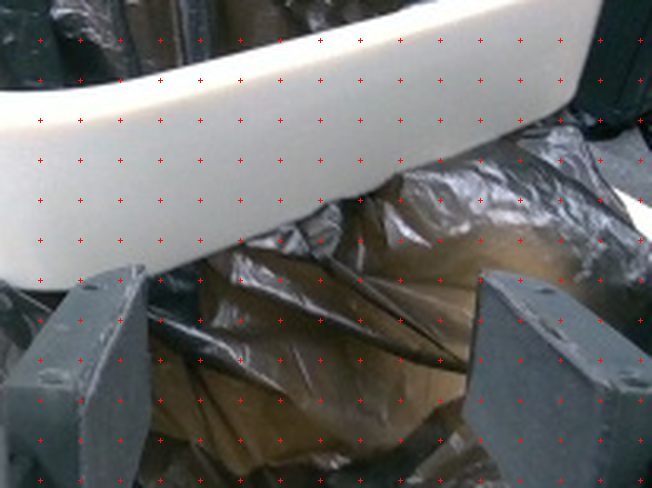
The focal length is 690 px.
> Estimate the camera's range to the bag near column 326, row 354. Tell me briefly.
13.5 cm or so.
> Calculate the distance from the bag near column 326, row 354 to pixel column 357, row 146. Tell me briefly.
My estimate is 4.1 cm.
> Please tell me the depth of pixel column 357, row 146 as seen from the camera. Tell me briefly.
I'd say 13.3 cm.
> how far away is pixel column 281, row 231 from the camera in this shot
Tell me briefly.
It's roughly 13.2 cm from the lens.
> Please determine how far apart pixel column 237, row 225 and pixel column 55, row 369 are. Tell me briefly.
Roughly 6.1 cm in a straight line.
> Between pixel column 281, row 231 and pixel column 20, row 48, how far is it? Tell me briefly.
~14.9 cm
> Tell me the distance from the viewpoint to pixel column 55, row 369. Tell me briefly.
It's roughly 6.8 cm from the lens.
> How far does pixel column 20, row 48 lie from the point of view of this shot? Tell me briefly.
I'd estimate 22.6 cm.
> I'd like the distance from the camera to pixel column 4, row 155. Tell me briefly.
Estimated at 9.8 cm.
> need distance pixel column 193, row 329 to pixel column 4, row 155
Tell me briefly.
Straight line: 4.5 cm.
